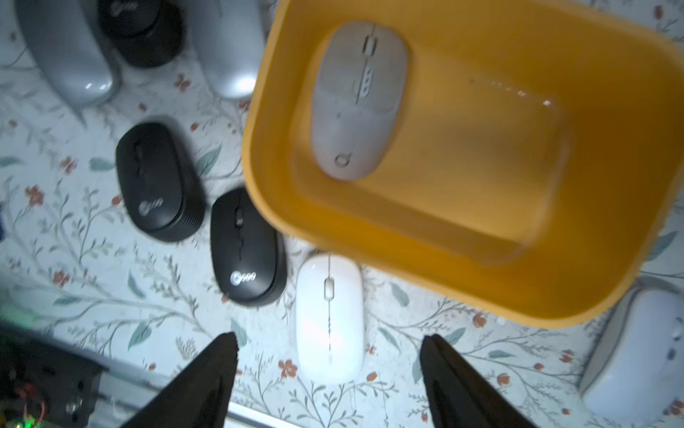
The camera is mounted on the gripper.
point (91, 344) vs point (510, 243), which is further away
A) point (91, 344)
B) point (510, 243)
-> A) point (91, 344)
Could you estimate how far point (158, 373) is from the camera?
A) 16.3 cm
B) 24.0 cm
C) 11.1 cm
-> B) 24.0 cm
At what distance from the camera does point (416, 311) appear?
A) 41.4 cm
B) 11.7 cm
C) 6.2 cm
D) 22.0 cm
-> D) 22.0 cm
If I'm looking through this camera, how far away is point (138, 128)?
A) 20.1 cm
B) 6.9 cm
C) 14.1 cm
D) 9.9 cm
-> A) 20.1 cm
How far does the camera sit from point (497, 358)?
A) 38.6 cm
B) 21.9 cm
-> B) 21.9 cm
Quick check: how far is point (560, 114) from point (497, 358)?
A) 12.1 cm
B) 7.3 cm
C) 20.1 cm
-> C) 20.1 cm
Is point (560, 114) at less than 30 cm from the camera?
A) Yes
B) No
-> A) Yes
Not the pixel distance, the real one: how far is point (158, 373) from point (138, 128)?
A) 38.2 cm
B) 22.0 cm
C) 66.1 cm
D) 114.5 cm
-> B) 22.0 cm
